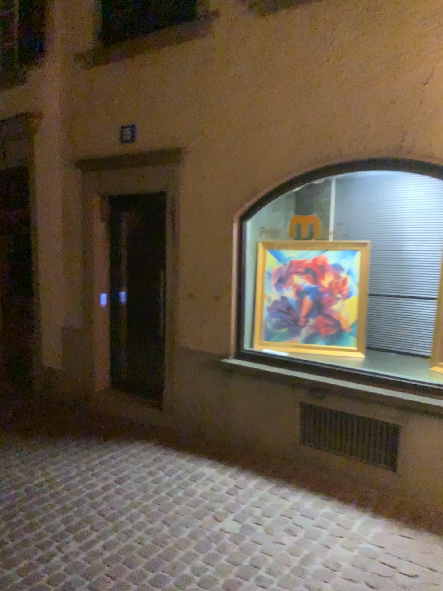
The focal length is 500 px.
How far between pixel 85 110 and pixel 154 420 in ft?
9.84

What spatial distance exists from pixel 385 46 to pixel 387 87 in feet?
0.84

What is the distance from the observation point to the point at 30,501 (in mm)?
3178

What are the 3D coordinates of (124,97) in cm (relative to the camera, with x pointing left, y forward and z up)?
(85, 437, 169)

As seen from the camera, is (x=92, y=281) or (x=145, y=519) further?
(x=92, y=281)

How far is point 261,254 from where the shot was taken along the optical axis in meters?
4.06

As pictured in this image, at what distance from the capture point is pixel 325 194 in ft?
13.5

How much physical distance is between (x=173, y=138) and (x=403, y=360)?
8.45 ft

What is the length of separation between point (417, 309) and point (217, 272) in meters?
1.61

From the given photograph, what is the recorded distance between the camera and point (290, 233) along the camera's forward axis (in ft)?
11.7

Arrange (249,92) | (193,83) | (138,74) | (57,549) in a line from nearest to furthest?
(57,549) → (249,92) → (193,83) → (138,74)

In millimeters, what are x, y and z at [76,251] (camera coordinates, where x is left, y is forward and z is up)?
(1426, 4895, 369)

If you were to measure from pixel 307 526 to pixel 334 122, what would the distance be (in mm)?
2489

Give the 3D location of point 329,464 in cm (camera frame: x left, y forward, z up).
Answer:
(-76, 343, -121)

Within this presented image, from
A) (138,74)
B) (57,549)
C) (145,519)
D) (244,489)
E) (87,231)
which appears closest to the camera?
(57,549)

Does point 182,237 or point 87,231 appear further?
point 87,231

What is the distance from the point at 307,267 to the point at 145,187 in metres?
1.56

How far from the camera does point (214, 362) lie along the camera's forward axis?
3973 mm

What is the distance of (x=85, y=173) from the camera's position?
4777 mm

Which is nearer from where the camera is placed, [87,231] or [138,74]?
[138,74]

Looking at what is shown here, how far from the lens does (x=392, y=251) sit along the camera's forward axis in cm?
403

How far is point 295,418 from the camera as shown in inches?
143

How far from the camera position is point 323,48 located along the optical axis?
10.8 feet
